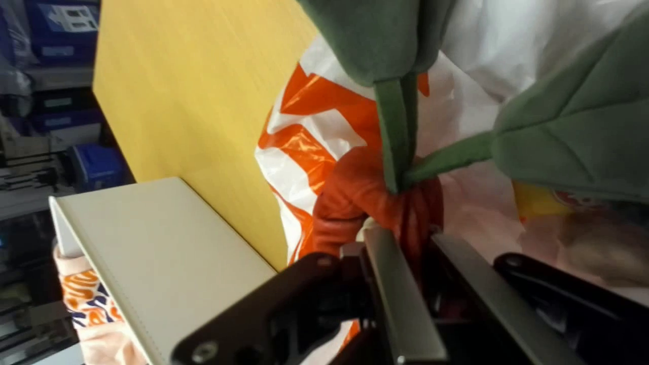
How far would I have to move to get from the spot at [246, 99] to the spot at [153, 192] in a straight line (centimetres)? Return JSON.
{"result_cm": 21.3}
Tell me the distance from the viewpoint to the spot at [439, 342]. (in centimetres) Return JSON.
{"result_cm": 7.4}
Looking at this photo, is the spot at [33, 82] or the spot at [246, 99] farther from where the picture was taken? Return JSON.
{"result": "spot at [33, 82]"}
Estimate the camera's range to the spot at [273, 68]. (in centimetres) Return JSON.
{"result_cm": 35.7}
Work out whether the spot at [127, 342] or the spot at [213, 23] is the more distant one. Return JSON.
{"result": "spot at [127, 342]"}
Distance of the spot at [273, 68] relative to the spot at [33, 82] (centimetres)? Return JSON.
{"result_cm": 403.3}
